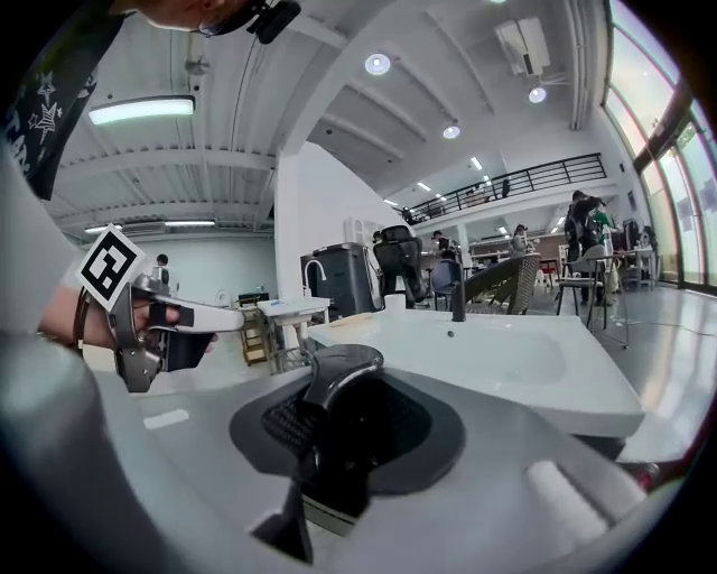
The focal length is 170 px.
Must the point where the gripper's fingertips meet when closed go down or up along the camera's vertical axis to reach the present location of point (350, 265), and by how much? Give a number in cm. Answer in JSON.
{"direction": "up", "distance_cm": 25.7}

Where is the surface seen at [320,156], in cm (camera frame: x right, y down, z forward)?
(-70.7, -270.7, 305.2)

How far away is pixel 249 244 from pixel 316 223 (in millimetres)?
2973

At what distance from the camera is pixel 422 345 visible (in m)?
0.340

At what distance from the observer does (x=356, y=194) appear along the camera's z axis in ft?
11.801

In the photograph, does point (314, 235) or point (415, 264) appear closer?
point (415, 264)

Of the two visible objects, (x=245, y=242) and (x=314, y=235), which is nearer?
(x=314, y=235)

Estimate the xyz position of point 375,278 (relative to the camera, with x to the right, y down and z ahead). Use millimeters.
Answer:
(261, -75, 2065)

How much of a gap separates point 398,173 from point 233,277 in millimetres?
7389

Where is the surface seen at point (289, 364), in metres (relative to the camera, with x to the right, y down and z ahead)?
(-0.605, 0.748, 1.443)

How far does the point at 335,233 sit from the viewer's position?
317.4 cm

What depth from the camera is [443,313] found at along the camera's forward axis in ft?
1.918

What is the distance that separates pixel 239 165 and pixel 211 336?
2.795 m

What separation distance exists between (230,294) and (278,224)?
376.7 centimetres

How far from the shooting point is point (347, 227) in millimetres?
3289

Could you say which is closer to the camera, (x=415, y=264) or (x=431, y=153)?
(x=415, y=264)

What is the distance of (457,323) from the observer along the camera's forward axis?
0.458 metres

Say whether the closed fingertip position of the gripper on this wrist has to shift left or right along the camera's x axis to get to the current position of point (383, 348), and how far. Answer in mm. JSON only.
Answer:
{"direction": "right", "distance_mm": 69}

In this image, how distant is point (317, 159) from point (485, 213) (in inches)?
205.33

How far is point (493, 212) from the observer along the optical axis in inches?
168.65

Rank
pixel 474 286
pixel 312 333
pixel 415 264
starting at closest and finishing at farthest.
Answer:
pixel 312 333
pixel 474 286
pixel 415 264

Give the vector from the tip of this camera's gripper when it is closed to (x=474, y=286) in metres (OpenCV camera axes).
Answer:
(0.510, -0.046, 0.521)

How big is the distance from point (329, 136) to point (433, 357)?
7026 millimetres

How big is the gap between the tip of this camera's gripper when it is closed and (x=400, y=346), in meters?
0.278

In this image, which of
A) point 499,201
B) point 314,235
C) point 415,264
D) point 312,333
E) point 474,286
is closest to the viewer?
point 312,333

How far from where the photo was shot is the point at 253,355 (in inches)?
72.35

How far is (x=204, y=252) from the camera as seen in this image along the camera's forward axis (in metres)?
3.791
